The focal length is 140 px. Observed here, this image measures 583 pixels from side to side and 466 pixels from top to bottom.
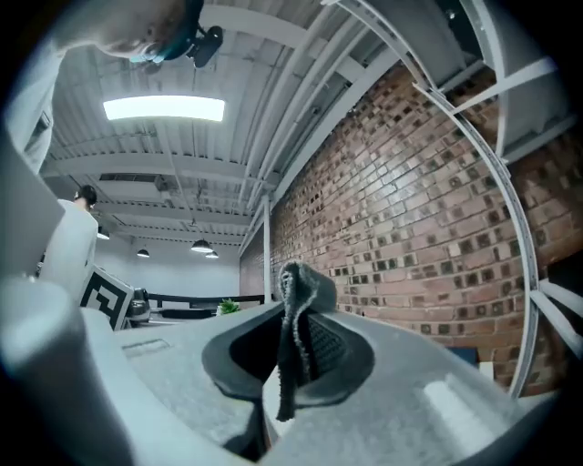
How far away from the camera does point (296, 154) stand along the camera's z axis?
6.262ft

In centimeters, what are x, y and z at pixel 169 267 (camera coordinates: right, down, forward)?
(-396.0, 102.0, 351.6)

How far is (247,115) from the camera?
1.28 metres

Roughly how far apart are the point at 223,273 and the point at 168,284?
186.4 cm

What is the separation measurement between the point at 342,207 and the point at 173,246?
16.980 feet

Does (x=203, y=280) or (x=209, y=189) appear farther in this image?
(x=203, y=280)

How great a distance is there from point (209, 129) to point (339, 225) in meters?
1.94

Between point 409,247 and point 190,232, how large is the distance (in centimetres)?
528.9

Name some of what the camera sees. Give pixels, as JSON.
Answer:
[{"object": "cloth", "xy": [300, 299]}]

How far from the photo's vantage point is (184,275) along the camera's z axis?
3667 mm

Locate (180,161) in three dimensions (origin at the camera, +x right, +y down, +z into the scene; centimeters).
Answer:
(-166.5, -109.8, 157.0)

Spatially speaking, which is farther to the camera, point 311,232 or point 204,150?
point 204,150

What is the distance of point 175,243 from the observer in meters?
3.79

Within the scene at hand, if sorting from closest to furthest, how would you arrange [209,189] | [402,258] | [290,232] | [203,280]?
[402,258], [290,232], [209,189], [203,280]

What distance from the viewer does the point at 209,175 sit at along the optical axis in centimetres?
176.6

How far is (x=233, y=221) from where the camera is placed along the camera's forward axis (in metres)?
3.48

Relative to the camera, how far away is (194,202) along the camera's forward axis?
2591 millimetres

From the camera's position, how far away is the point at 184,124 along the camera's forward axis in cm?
117.8
